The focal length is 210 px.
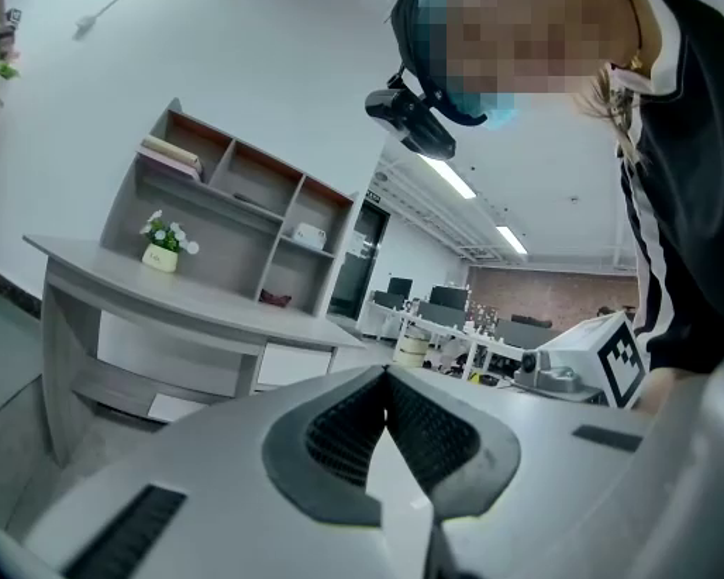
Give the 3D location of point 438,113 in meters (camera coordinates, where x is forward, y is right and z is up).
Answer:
(1.747, 0.810, 1.913)

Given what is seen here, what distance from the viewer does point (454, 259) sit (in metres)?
5.342

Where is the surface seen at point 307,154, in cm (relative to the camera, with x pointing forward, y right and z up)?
(92.4, -28.5, 66.8)

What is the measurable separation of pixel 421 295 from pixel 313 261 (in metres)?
4.296

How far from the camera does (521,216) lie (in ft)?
9.660

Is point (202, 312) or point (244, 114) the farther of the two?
point (244, 114)

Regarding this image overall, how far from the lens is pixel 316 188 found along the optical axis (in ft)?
2.985

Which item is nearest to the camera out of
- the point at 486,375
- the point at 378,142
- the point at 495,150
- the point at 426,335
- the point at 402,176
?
the point at 378,142

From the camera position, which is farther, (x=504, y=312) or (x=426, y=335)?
(x=504, y=312)

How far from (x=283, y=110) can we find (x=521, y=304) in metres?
5.519

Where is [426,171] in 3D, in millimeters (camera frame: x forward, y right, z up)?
(2808, 957, 1792)

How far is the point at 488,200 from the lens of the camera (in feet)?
9.692

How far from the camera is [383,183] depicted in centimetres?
361.2

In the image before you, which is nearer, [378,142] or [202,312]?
[202,312]

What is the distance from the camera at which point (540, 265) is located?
394.4 cm

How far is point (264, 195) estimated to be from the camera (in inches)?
33.41

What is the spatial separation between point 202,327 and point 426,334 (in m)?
3.283

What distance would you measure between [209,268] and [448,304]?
2791mm

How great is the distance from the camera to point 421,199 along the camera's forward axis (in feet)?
11.315

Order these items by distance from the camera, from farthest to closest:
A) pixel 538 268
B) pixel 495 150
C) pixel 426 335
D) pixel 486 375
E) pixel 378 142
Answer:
pixel 538 268
pixel 426 335
pixel 486 375
pixel 495 150
pixel 378 142

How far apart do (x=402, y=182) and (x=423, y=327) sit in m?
2.357

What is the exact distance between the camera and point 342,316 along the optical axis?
434.3 centimetres

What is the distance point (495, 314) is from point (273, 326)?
9.133ft
